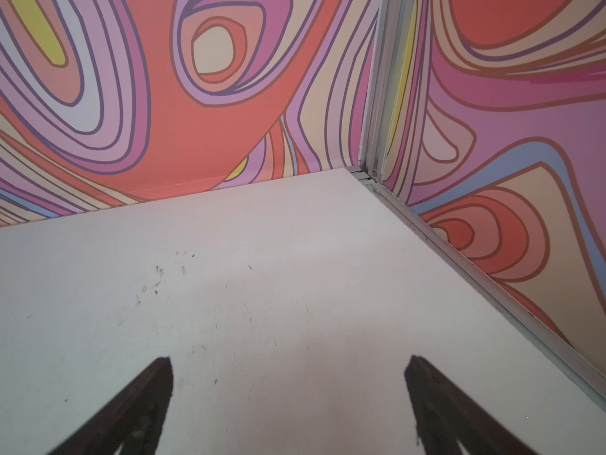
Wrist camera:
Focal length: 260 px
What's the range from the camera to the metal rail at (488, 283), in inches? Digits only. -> 12.1
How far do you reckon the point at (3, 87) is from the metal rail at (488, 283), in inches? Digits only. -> 24.8
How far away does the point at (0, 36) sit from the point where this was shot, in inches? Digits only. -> 10.6
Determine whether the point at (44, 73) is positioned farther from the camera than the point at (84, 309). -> Yes
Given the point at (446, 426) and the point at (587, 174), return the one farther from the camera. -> point at (587, 174)
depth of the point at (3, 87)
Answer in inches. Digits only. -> 11.5
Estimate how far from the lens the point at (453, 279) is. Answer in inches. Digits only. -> 10.5
